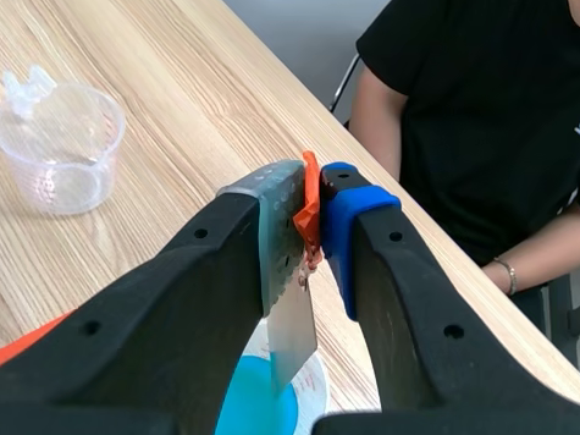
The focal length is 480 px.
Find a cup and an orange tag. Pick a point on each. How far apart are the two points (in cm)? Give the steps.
Cup: at (56, 132), depth ≈ 43.3 cm
Orange tag: at (307, 220), depth ≈ 11.6 cm
Gap across the image ≈ 26.8 cm
Depth gap = 43.3 - 11.6 = 31.7 cm
Distance = √(gap across the image² + depth gap²) = √(26.8² + 31.7²) = 41.5 cm
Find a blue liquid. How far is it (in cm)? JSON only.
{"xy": [258, 419], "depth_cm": 36.5}
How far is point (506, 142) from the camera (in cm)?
67.4
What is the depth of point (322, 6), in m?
0.954
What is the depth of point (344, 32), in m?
0.999
